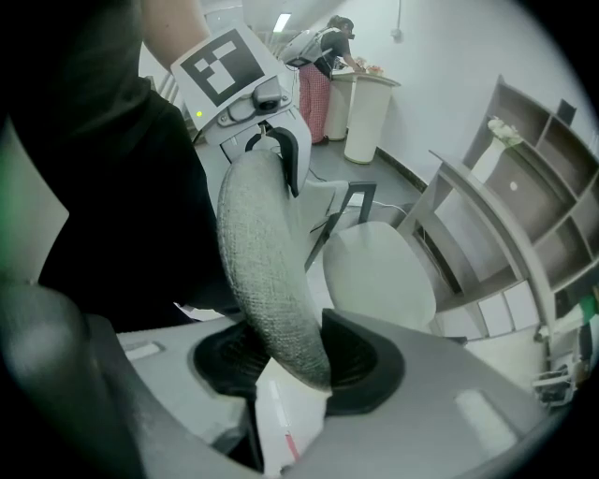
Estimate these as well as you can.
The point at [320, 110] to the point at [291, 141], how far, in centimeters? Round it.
158 centimeters

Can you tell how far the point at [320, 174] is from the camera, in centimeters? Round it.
107 centimeters

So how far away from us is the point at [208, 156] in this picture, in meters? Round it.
1.39 meters

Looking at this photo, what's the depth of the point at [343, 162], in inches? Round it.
47 inches

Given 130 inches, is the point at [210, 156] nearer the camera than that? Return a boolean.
true

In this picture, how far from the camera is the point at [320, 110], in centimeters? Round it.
115 centimeters

